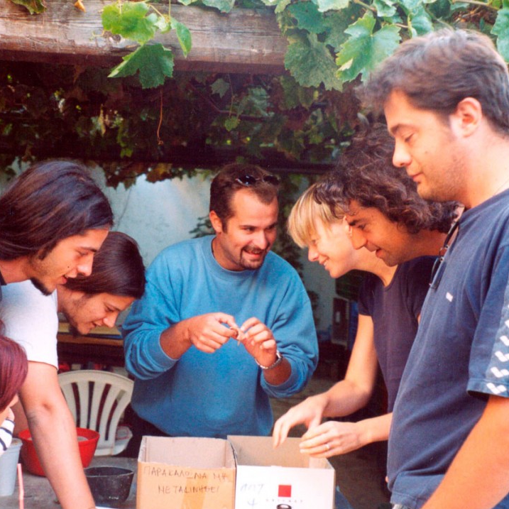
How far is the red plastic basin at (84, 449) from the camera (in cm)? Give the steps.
Endpoints: (20, 453), (95, 450)
True size: about 25.2 cm
Size in pixels = sqrt((95 - 20)^2 + (453 - 450)^2) = 75 px
Focal length: about 750 px
Depth = focal length * true size / size in pixels = 750 * 25.2 / 75 = 252.0 cm
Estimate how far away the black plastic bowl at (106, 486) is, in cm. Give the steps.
Endpoints: (84, 473), (134, 473)
True size: about 14.6 cm
Size in pixels = 134 - 84 = 50 px
Depth = focal length * true size / size in pixels = 750 * 14.6 / 50 = 219.0 cm
